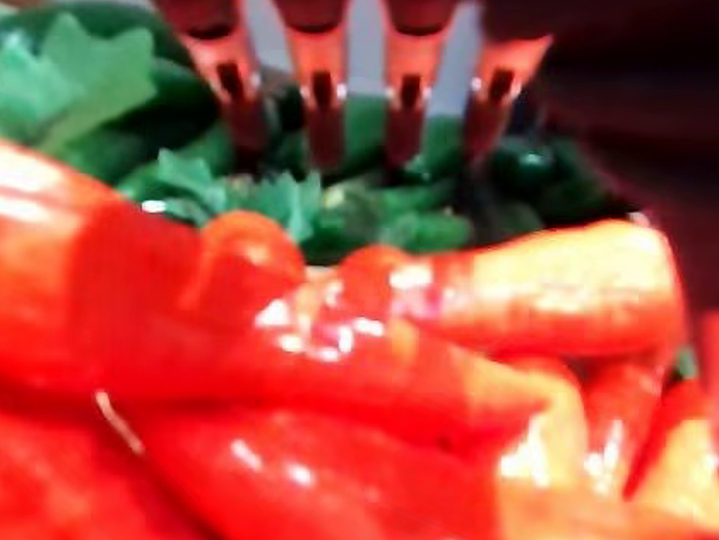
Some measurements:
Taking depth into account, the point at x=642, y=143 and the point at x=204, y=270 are six centimetres apart.
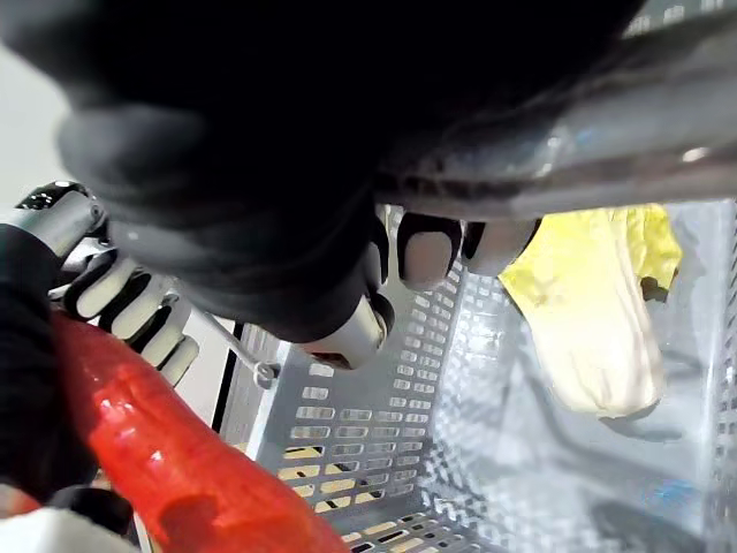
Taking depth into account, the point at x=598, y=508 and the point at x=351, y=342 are twenty-nine centimetres apart.
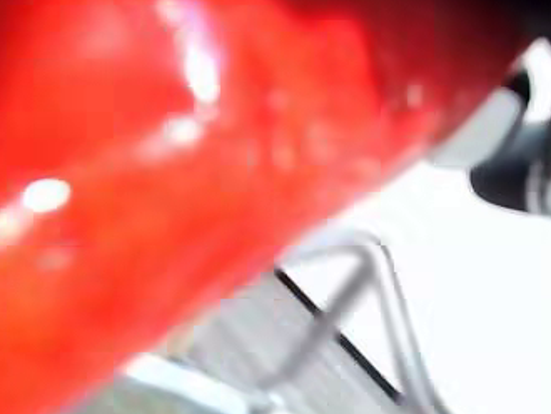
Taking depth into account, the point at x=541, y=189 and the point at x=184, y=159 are eight centimetres apart.
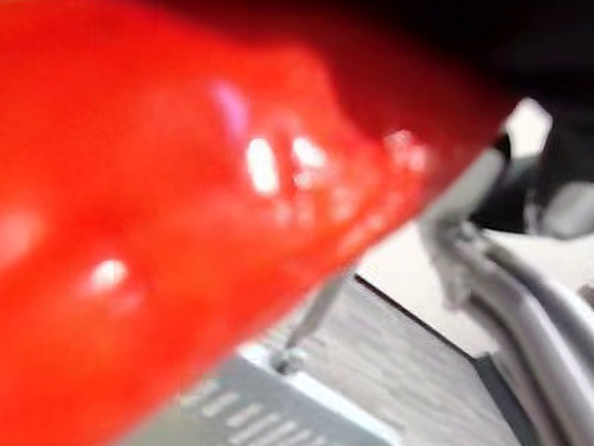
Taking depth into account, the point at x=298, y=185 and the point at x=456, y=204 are seven centimetres apart.
